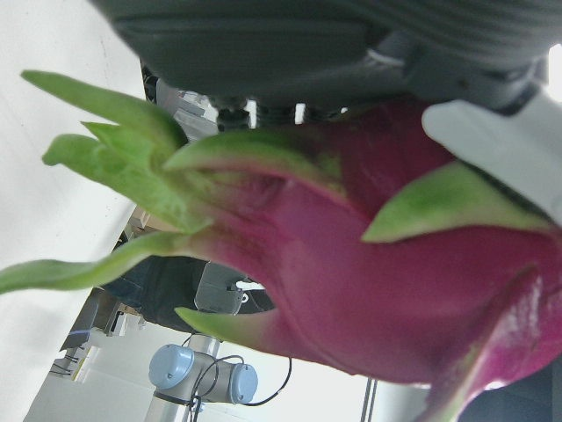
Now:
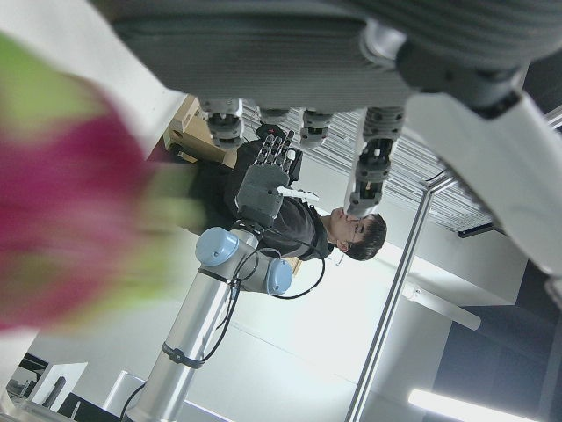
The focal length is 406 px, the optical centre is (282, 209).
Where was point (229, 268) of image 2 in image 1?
[186, 387]
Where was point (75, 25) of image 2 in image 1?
[4, 167]
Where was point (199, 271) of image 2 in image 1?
[155, 395]
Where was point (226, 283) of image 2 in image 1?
[185, 405]
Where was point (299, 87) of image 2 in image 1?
moved
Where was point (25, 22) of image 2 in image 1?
out of view
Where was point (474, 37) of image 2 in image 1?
on the gripper
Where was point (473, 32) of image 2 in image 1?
on the gripper
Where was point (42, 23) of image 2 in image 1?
out of view
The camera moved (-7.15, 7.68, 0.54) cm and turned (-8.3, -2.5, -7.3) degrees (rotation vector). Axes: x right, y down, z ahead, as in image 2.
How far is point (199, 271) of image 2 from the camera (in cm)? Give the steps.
Match in image 1: (155, 395)
Lens distortion: small
With the camera's turn undone = (155, 395) rotated by (8.3, 2.5, 7.3) degrees = (162, 311)
Parallax in y = 311 - 271 = 40 px
Pixels from centre = 311 - 209 = 102 px
Depth = (focal length * move down - pixels from centre * move ahead) / parallax = (406 * 7.68 - 102 * 0.54) / 40 = (3118.08 - 55.08) / 40 = 3063 / 40 = 76.6 cm
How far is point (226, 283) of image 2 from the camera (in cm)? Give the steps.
Match in image 1: (185, 405)
Lens distortion: small
With the camera's turn undone = (185, 405) rotated by (8.3, 2.5, 7.3) degrees = (189, 324)
Parallax in y = 324 - 283 = 41 px
Pixels from centre = 324 - 209 = 115 px
Depth = (focal length * move down - pixels from centre * move ahead) / parallax = (406 * 7.68 - 115 * 0.54) / 41 = (3118.08 - 62.1) / 41 = 3055.98 / 41 = 74.5 cm
